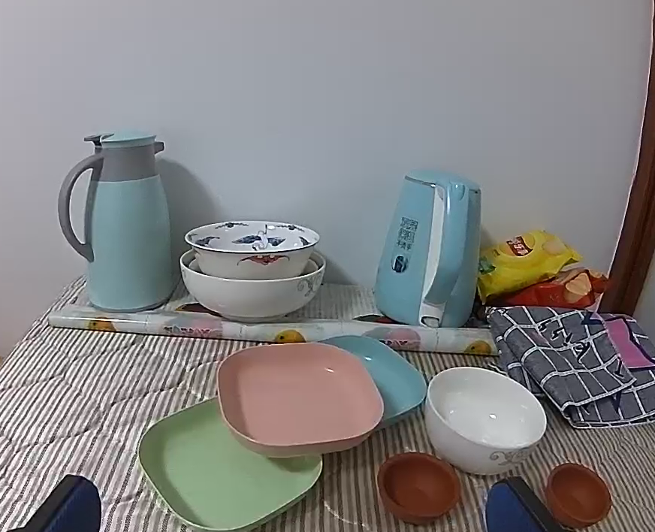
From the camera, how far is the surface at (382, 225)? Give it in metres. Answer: 0.737 m
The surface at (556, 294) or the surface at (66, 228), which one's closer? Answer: The surface at (66, 228)
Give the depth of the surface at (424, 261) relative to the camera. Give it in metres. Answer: 0.594 m
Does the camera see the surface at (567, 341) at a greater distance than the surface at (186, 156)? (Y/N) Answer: N
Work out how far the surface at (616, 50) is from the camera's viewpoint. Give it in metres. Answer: 0.637 m
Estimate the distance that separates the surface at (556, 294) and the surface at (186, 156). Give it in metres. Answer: 0.585 m
